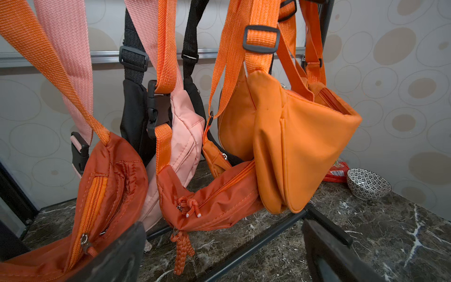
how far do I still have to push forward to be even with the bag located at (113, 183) 0.094 m
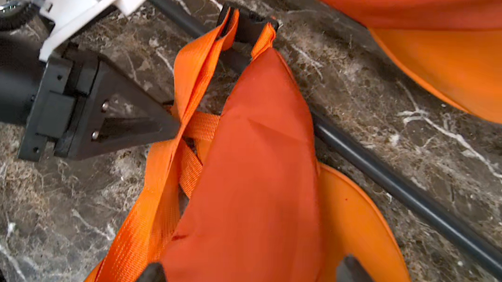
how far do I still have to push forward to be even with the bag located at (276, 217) 0.110 m
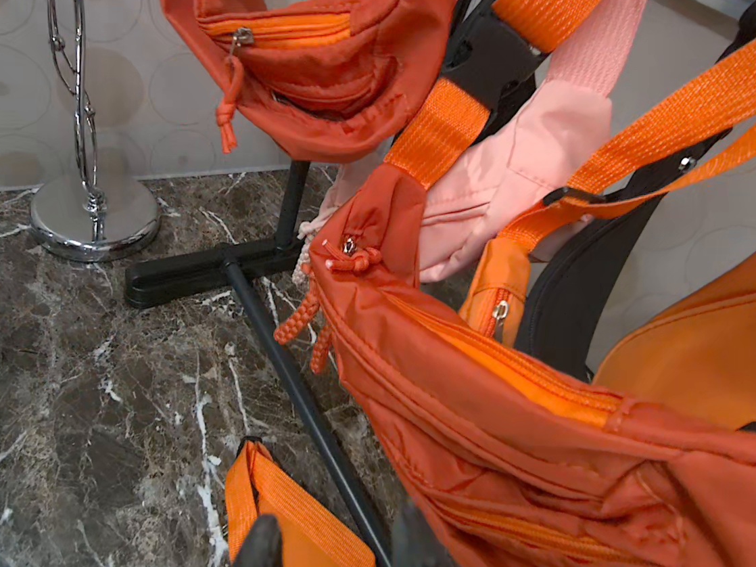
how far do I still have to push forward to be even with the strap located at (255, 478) 0.223 m
